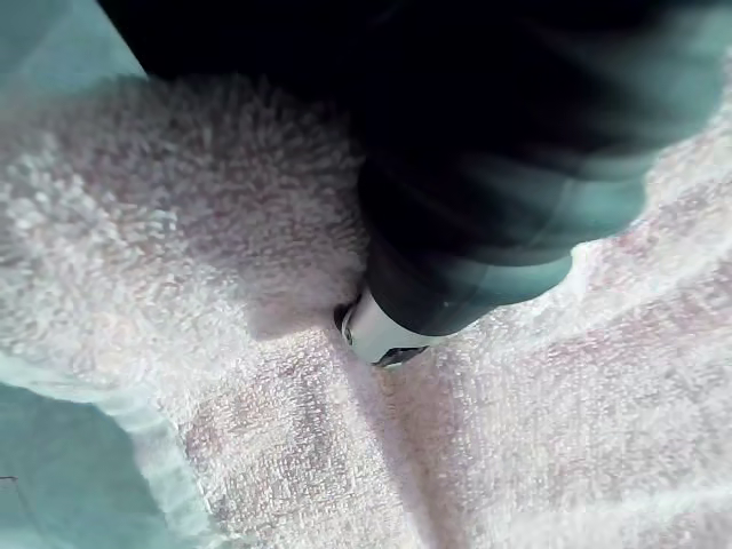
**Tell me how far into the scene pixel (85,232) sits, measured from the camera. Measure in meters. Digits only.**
0.090

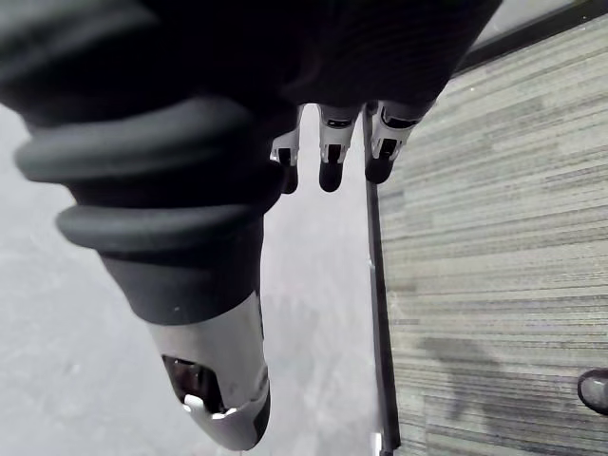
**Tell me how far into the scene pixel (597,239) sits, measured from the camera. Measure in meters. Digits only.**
0.512

